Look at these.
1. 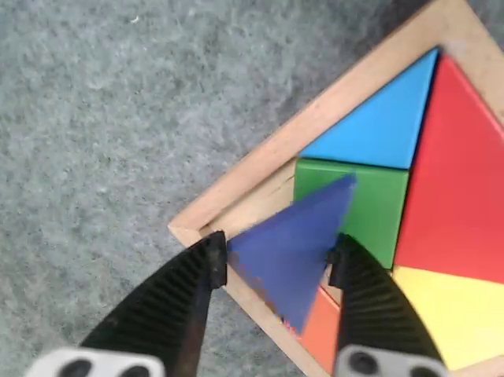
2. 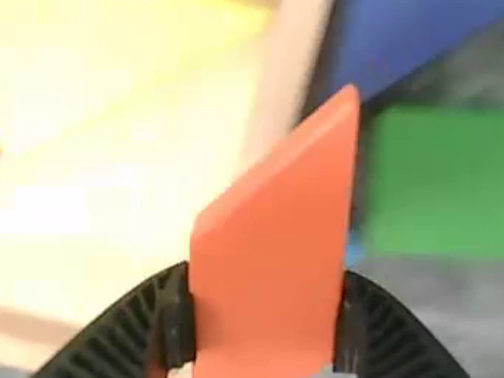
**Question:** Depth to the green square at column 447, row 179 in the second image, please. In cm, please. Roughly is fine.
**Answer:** 16 cm.

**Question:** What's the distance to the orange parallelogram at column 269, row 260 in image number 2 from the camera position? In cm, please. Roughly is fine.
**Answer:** 12 cm.

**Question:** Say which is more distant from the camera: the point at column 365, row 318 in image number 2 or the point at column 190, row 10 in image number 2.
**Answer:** The point at column 190, row 10 in image number 2.

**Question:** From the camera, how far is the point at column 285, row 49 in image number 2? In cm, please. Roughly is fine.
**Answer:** 15 cm.

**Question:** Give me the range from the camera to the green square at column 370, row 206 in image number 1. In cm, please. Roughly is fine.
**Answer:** 13 cm.

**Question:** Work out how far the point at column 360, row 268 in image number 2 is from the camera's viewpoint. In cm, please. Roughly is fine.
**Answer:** 18 cm.

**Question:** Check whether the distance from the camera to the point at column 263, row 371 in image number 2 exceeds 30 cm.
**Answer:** No.

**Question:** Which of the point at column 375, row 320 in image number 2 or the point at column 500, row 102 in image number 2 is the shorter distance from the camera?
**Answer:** The point at column 375, row 320 in image number 2.

